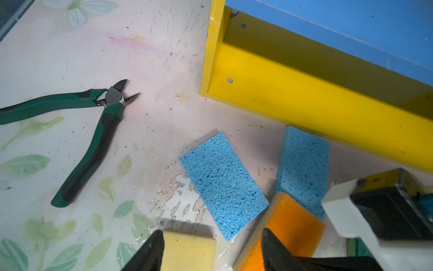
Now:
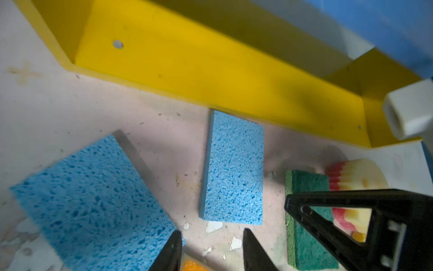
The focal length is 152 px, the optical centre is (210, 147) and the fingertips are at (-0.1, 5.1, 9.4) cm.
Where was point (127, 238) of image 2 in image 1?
[235, 195]
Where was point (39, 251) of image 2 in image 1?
[184, 194]
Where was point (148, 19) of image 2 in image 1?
[247, 63]
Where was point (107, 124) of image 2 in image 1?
[218, 127]
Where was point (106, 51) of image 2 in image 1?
[223, 85]
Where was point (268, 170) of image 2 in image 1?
[331, 179]
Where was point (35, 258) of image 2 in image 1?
[184, 197]
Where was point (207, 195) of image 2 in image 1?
[281, 185]
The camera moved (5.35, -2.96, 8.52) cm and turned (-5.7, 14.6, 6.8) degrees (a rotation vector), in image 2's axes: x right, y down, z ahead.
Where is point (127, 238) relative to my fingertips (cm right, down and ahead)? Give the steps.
In image 1: (235, 195)
Lens distortion: small
With the camera's turn undone = (235, 195) rotated by (5.7, -14.6, -6.8) degrees = (200, 177)
Shift in x = 200 − 127 = 73 px
Pixels from centre = 200 − 210 = -10 px
Depth = (focal length × move right − pixels from centre × move ahead) / shift = (152 × 5.35 − (-10) × 8.52) / 73 = (813.2 − (-85.2)) / 73 = 898.4 / 73 = 12.3 cm
Right of the camera ≈ -6.7 cm
Down from the camera ≈ 6.8 cm
From the fingertips = (right, down, depth) − fingertips = (-6.7, 6.8, 12.3) − (-0.1, 5.1, 9.4) = (-6.6, 1.7, 2.9) cm
Between the fingers? no
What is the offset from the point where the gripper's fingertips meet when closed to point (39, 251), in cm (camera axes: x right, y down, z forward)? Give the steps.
In image 1: (184, 194)
Lens distortion: small
With the camera's turn undone = (184, 194) rotated by (5.7, -14.6, -6.8) degrees = (148, 186)
Shift in x = 148 − 39 = 109 px
Pixels from centre = 148 − 210 = -62 px
Depth = (focal length × move right − pixels from centre × move ahead) / shift = (152 × 5.35 − (-62) × 8.52) / 109 = (813.2 − (-528.24)) / 109 = 1341.44 / 109 = 12.3 cm
Right of the camera ≈ -14.0 cm
Down from the camera ≈ 7.9 cm
From the fingertips = (right, down, depth) − fingertips = (-14.0, 7.9, 12.3) − (-0.1, 5.1, 9.4) = (-13.9, 2.8, 2.9) cm
Between the fingers? no
